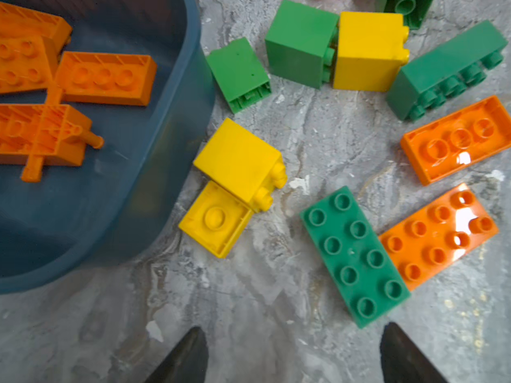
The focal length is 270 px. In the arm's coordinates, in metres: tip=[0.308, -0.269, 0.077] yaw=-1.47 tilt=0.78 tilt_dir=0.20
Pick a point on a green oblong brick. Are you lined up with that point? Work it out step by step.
Green oblong brick: at (354, 255)
Spot straight below the gripper: (301, 315)
Gap right in the image ≈ 0.030 m
Gap up in the image ≈ 0.030 m
Image right, in the arm's axes = (cos(yaw), sin(yaw)) = (cos(-1.47), sin(-1.47)) = (0.101, -0.995)
Image up, in the arm's axes = (-sin(yaw), cos(yaw)) = (0.995, 0.101)
Move = gap right * image right + gap up * image up = 0.030 * (0.101, -0.995) + 0.030 * (0.995, 0.101) = (0.033, -0.027) m
Target = tip + move = (0.308, -0.269) + (0.033, -0.027) = (0.341, -0.296) m
Distance to move = sqrt(0.033^2 + (-0.027)^2) = 0.043 m
Lined up (within 0.02 m)? 0.043 >= 0.02, so no
